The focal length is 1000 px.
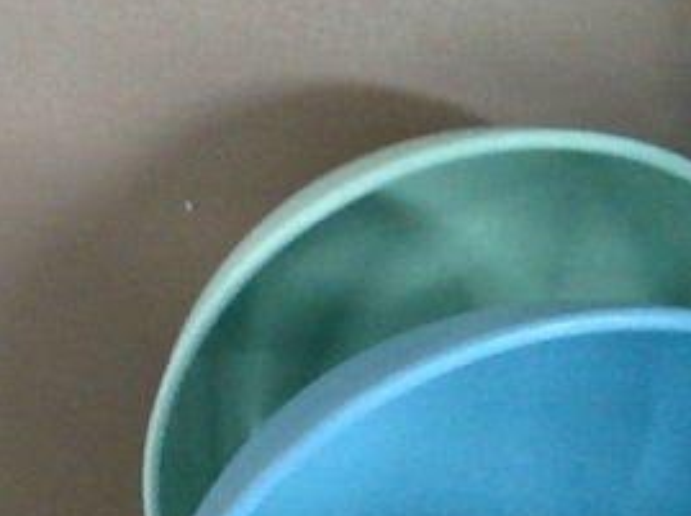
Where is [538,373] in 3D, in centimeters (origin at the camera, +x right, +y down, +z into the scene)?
(3.3, 2.0, 17.7)

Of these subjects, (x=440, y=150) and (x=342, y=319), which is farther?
(x=342, y=319)

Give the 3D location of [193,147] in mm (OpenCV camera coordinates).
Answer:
(-32, -23, 213)

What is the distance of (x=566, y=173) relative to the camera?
218 mm

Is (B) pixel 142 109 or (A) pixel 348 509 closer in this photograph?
(A) pixel 348 509

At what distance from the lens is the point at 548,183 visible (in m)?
0.222

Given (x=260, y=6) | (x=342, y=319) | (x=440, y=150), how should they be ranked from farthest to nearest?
(x=342, y=319) → (x=260, y=6) → (x=440, y=150)

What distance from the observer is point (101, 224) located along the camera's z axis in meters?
0.215

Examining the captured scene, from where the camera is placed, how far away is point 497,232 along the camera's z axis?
22.8 cm

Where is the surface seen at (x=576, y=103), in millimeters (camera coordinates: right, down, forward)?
(49, -32, 228)

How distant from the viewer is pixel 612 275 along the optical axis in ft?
0.761

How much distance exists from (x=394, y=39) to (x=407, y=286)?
53 mm

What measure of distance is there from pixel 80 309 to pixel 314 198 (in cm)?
7.3

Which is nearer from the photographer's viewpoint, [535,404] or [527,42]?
[535,404]

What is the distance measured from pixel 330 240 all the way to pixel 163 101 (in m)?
0.046

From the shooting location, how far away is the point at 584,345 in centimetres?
17.4

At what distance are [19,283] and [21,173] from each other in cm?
2.5

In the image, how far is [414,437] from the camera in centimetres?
17.8

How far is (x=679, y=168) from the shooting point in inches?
7.18

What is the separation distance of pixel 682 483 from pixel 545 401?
3.0 centimetres

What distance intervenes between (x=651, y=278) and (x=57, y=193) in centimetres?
13.0

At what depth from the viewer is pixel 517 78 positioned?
0.223 m

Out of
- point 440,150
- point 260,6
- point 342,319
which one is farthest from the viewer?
point 342,319
